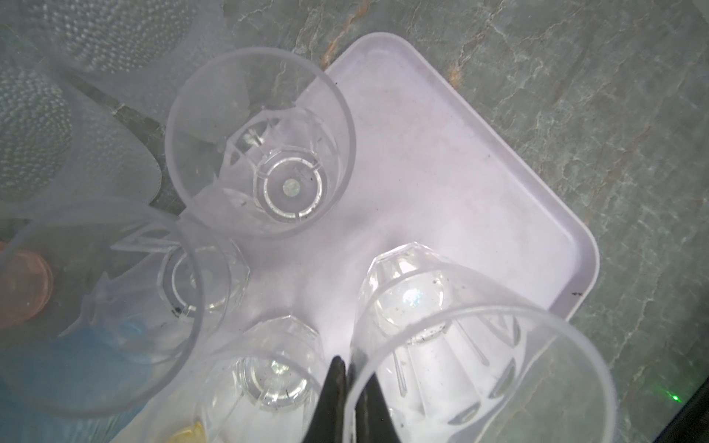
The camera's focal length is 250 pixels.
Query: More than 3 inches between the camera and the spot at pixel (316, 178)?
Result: Yes
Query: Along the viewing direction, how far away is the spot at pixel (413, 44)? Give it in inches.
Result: Approximately 8.7 inches
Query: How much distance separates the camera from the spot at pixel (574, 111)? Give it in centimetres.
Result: Approximately 22.8 centimetres
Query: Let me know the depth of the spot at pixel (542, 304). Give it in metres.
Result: Approximately 0.210 metres
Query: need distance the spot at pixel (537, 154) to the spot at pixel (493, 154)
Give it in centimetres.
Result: Approximately 4.5 centimetres
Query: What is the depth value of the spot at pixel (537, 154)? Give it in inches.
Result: Approximately 8.8 inches
